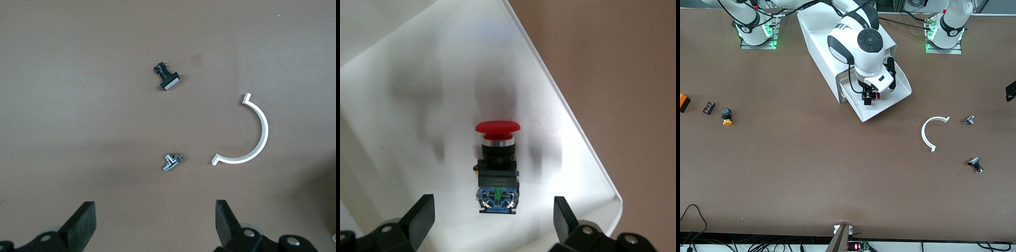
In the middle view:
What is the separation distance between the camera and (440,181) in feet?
0.69

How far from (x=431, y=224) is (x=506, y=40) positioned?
0.547 ft

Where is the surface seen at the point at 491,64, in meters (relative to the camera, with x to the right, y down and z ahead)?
(-0.017, -0.060, 0.194)

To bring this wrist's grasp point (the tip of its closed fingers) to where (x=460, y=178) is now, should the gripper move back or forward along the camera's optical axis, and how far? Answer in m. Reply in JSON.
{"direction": "forward", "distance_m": 0.045}

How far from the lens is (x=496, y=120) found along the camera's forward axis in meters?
0.20

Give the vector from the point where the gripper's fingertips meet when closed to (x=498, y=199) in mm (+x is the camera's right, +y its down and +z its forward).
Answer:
(2, 3, 11)

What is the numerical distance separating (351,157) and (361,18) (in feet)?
0.45

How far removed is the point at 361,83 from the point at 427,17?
0.10 metres

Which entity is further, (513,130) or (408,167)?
(408,167)

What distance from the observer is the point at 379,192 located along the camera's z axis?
21.3 cm

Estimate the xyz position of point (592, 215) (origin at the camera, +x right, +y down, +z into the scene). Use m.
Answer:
(0.082, 0.087, 0.197)

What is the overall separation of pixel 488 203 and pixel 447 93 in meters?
0.11

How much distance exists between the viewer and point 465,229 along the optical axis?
0.21 meters

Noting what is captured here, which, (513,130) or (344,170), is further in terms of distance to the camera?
(344,170)

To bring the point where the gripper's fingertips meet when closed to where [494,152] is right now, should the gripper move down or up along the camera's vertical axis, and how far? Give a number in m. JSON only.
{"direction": "up", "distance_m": 0.038}

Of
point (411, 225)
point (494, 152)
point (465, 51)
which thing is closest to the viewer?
point (411, 225)

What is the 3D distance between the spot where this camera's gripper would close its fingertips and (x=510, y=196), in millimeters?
16

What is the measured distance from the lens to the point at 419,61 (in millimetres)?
198

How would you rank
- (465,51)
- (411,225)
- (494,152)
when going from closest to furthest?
(411,225), (494,152), (465,51)

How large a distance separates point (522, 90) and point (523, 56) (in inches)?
1.23

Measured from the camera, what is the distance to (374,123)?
20.6 cm

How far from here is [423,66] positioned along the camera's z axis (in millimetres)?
198

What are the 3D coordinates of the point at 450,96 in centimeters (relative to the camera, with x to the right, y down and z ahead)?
(-5.8, -2.9, 20.0)

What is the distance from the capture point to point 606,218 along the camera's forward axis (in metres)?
0.18

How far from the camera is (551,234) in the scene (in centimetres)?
20.6

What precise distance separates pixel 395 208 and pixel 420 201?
109 millimetres
